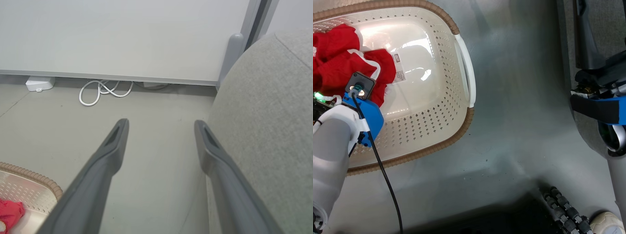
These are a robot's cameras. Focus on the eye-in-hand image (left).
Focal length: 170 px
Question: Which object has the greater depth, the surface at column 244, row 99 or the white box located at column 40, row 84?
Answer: The white box located at column 40, row 84.

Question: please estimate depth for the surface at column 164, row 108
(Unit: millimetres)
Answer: Roughly 602 mm.

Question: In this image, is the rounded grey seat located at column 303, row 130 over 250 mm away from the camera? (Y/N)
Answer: N.

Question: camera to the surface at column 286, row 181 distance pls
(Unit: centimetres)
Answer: Roughly 10.0 cm.

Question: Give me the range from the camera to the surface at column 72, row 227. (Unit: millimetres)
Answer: Roughly 54 mm.

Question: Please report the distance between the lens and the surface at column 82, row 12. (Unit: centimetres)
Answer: Roughly 47.6 cm.

